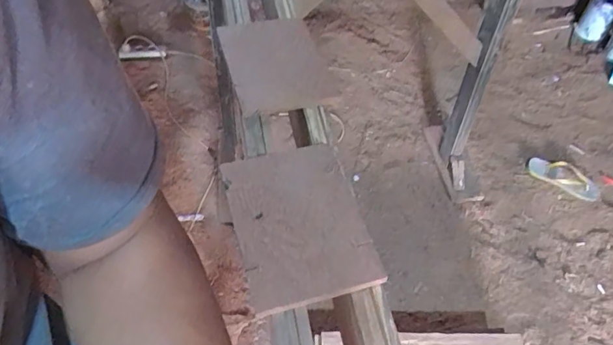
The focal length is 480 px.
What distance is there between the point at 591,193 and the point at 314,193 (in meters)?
1.296

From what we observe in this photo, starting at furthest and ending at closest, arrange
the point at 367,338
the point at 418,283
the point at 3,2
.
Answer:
the point at 418,283 → the point at 367,338 → the point at 3,2

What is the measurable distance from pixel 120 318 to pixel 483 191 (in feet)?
4.637

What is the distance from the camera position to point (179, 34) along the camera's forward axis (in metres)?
2.129

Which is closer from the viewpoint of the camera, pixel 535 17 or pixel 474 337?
pixel 474 337

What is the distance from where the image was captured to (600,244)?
141.5 centimetres

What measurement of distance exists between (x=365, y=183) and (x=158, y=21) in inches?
49.00

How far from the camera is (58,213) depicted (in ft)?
0.818

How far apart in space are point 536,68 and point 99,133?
1.884 metres

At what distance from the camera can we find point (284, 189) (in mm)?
530

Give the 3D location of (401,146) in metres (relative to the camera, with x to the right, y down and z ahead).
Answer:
(0.332, -0.089, 1.673)

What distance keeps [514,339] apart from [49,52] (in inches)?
46.14

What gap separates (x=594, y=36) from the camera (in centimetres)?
172.8

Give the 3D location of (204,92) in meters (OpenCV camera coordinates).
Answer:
(-0.418, -0.327, 1.974)

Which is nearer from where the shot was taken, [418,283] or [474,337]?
[474,337]

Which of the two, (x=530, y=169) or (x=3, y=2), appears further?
(x=530, y=169)

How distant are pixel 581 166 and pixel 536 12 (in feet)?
2.012

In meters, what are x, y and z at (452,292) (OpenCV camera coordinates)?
(0.425, 0.349, 1.399)

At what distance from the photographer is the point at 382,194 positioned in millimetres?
1602

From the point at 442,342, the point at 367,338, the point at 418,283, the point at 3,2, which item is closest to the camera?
the point at 3,2

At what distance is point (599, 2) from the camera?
5.321ft

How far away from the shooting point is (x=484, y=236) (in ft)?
4.819

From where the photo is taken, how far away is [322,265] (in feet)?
1.557
